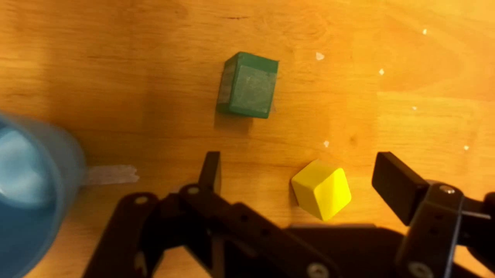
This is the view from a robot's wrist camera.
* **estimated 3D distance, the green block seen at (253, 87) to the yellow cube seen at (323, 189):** 95 millimeters
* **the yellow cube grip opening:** 48 millimeters
